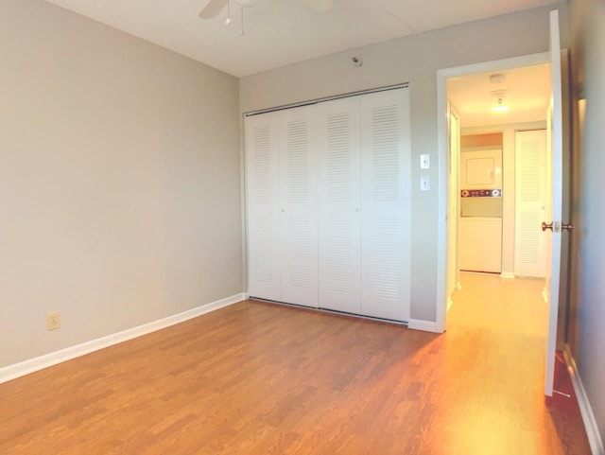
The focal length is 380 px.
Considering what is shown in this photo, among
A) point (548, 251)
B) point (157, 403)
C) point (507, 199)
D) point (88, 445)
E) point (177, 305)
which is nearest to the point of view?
point (88, 445)

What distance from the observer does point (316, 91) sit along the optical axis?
3.60 meters

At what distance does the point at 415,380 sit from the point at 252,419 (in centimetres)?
100

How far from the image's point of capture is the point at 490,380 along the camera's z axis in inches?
90.0

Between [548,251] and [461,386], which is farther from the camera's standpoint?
[548,251]

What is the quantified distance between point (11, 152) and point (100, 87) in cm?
80

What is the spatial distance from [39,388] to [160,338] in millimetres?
913

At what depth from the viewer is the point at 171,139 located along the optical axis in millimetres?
3359

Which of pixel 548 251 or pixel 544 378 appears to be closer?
pixel 544 378

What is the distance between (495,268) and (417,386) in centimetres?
415

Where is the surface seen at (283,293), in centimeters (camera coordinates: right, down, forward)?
(-20, 69, 400)

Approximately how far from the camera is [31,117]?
2.44m

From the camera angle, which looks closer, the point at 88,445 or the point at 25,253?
the point at 88,445

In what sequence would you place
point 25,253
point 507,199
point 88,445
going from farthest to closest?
point 507,199 → point 25,253 → point 88,445

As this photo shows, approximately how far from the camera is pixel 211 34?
3.00 meters

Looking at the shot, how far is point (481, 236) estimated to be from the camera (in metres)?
5.84

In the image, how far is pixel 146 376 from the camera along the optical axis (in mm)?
2377

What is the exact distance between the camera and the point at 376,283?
340 centimetres

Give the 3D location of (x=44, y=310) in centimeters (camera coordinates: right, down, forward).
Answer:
(-172, 55, 254)

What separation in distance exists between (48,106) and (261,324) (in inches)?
89.5

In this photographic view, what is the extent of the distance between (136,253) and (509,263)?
4.96 m

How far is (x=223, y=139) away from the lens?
154 inches

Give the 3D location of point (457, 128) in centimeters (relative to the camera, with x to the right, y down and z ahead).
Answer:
(183, -117, 452)
